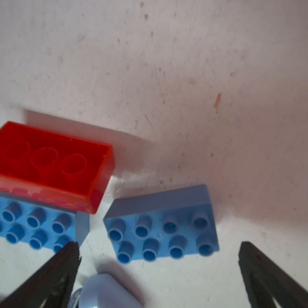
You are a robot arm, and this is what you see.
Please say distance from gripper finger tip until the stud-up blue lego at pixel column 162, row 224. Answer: 1.5 centimeters
